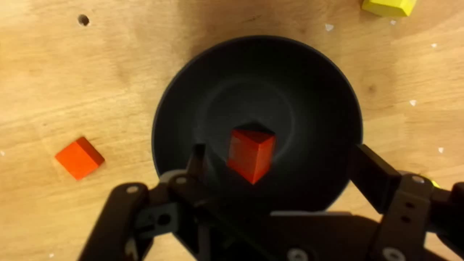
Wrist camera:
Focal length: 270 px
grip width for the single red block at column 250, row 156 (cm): 4.4
